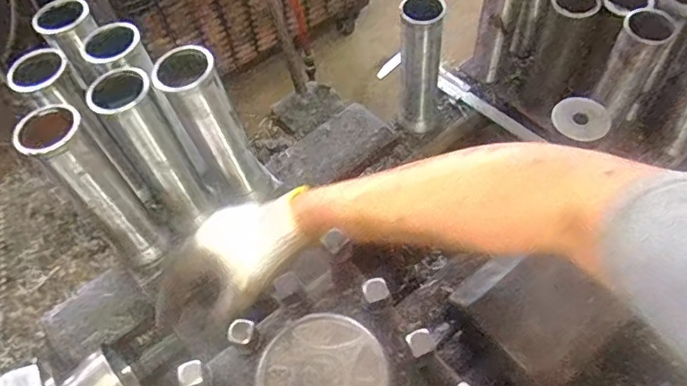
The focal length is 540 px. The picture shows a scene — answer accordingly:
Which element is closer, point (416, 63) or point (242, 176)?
point (242, 176)

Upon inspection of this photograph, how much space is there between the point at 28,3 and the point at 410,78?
181.2cm

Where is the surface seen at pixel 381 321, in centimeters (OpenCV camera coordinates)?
(2.7, 9.3, 38.6)

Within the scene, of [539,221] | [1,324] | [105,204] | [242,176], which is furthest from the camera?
[1,324]

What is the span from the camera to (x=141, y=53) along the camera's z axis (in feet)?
1.599

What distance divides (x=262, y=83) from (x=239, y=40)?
149 millimetres

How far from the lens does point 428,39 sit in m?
0.615

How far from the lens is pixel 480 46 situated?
29.11 inches

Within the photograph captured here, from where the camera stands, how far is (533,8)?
0.725 meters

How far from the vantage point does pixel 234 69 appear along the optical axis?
168.4cm

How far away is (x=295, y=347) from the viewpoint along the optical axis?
0.339 metres

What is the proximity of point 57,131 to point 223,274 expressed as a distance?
171 millimetres

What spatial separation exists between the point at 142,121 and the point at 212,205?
147 mm

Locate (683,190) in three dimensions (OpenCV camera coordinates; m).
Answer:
(0.194, -0.001, 0.303)

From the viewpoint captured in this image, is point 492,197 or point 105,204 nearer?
point 492,197

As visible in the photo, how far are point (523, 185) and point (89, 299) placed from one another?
19.44 inches

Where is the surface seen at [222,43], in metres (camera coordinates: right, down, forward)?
(-0.361, -0.446, 1.628)

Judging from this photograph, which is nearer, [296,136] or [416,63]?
[416,63]

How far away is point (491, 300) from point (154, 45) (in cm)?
141.9

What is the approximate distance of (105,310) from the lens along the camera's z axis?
596 millimetres

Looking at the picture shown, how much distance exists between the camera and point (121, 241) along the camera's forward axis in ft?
1.736

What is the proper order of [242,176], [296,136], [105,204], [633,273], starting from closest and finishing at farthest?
1. [633,273]
2. [105,204]
3. [242,176]
4. [296,136]

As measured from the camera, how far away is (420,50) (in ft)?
2.069
